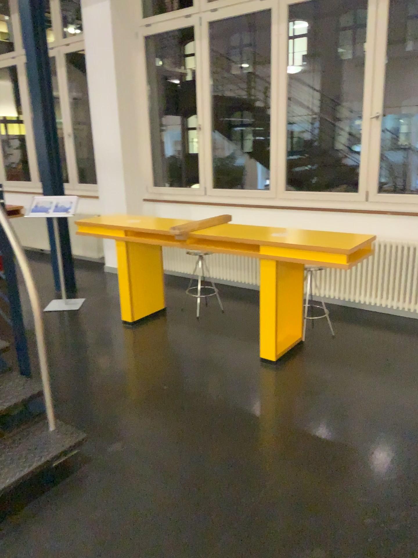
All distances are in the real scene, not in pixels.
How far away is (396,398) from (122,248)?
2.48 m

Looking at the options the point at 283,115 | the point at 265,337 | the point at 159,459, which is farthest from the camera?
the point at 283,115

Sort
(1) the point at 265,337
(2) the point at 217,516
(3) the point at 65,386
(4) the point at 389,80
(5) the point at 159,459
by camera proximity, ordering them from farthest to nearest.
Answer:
(4) the point at 389,80 → (1) the point at 265,337 → (3) the point at 65,386 → (5) the point at 159,459 → (2) the point at 217,516

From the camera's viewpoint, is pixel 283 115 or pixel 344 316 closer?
pixel 344 316

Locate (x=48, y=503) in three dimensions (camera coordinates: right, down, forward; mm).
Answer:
(-702, 1010, 2033)

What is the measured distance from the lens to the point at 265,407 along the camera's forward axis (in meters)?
2.73

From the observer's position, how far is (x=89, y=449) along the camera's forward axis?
2381mm

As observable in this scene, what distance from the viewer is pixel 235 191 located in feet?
16.1

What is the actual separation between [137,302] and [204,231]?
1.07 m

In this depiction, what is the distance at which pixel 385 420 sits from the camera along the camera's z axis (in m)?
2.54

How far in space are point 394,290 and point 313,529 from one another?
2651 mm

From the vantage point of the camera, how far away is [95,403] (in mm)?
2820

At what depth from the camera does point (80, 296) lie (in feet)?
16.1

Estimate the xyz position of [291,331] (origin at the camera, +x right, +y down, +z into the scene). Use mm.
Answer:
(611, 426, 3387)

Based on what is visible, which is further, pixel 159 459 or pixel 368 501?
pixel 159 459

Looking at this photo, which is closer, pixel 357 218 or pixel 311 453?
pixel 311 453

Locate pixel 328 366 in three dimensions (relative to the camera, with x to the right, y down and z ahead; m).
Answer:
(0.84, 0.65, 3.21)

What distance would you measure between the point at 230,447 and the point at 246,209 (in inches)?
113

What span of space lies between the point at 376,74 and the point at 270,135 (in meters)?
1.09

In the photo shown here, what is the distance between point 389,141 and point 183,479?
10.5 ft

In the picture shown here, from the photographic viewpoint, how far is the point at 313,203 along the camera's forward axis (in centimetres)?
439

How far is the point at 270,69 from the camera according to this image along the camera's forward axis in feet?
14.5

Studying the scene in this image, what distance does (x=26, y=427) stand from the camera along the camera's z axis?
91.7 inches
